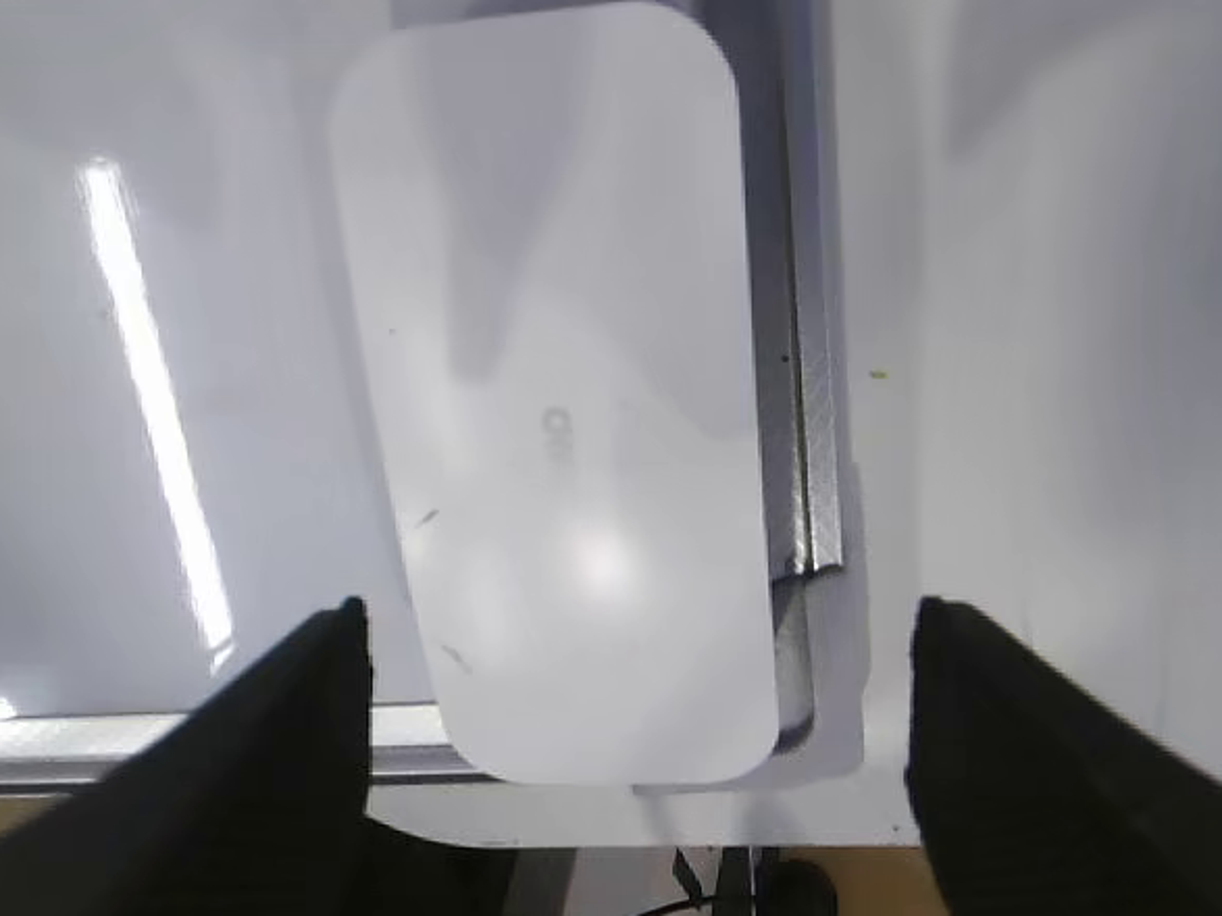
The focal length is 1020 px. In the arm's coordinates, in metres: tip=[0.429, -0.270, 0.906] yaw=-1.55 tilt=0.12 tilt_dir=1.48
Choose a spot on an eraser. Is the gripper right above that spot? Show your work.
Eraser: at (556, 394)
Going straight down, the gripper lands at: (662, 511)
Gap right in the image ~ -0.017 m
Gap up in the image ~ 0.018 m
Image right, in the arm's axes = (cos(yaw), sin(yaw)) = (cos(-1.55), sin(-1.55)) = (0.021, -1.000)
Image up, in the arm's axes = (-sin(yaw), cos(yaw)) = (1.000, 0.021)
Move = gap right * image right + gap up * image up = -0.017 * (0.021, -1.000) + 0.018 * (1.000, 0.021) = (0.018, 0.017) m
Target = tip + move = (0.429, -0.270) + (0.018, 0.017) = (0.447, -0.253) m
Distance to move = sqrt(0.018**2 + 0.017**2) = 0.025 m
Lined up (within 0.02 m)? 0.025 >= 0.02, so no
